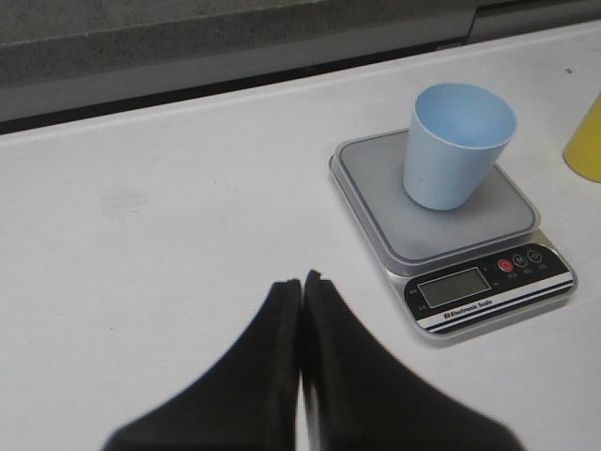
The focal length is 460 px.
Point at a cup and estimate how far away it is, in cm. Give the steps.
Location: (462, 127)
Edge pixels: (410, 195), (484, 89)
Size in pixels = √((484 − 410)² + (195 − 89)²) = 129 px
Actual size ≈ 10.0 cm
Depth = focal length × actual size / size in pixels = 460 × 10.0 / 129 = 35.7 cm
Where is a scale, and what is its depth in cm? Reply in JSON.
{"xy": [472, 268], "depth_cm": 37.3}
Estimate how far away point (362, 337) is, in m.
0.09
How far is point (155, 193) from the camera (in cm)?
43.7
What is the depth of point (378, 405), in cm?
6.5
